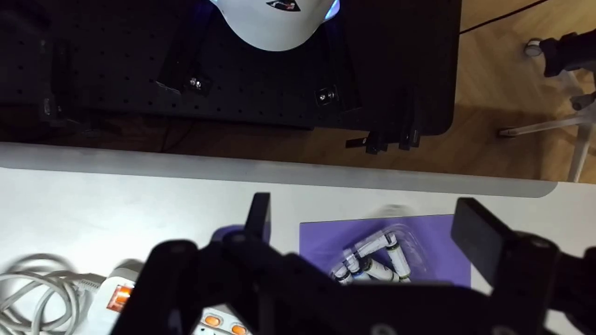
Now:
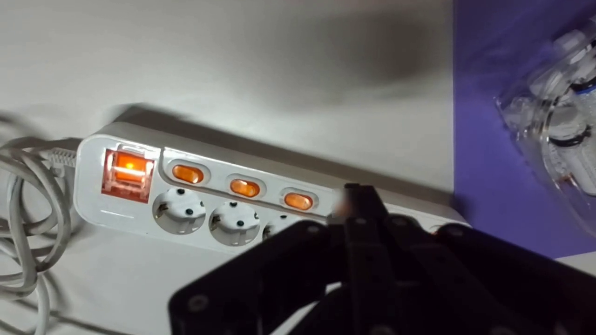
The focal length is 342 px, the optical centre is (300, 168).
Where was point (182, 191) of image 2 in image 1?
hidden
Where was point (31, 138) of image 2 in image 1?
[67, 271]
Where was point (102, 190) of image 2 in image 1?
[107, 307]
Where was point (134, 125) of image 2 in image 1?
[131, 271]
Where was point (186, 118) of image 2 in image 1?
hidden
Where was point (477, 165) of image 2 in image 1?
hidden
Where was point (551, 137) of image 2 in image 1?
hidden
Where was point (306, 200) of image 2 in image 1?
[217, 320]
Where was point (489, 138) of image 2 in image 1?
hidden
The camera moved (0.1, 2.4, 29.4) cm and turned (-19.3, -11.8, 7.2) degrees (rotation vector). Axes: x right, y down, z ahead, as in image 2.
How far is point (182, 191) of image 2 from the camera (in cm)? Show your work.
In image 1: hidden, so can't triangulate
Depth by eye: about 26.9 cm
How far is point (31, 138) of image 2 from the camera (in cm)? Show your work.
In image 1: (67, 271)
Lens distortion: small
Without the rotation = (67, 271) rotated by (19.3, 11.8, -7.2) degrees = (173, 169)
Shift in x = 173 - 31 = 142 px
Pixels from centre = 173 - 300 = -127 px
Depth = (focal length * move right - pixels from centre * move ahead) / shift = (342 * 0.1 - (-127) * 29.4) / 142 = (34.2 - (-3733.8)) / 142 = 3768 / 142 = 26.5 cm
